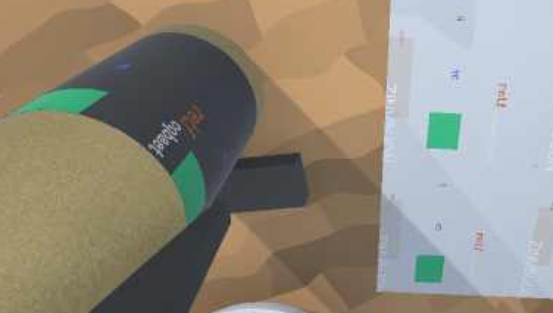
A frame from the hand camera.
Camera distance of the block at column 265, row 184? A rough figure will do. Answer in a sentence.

I'd say 252mm.

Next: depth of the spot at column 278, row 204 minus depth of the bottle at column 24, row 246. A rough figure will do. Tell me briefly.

Approximately 130mm.

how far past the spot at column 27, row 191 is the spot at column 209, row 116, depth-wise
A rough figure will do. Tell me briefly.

Estimated 56mm.

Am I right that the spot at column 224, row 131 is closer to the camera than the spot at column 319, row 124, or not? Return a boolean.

True

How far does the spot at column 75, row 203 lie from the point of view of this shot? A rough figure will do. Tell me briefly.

133mm or so.

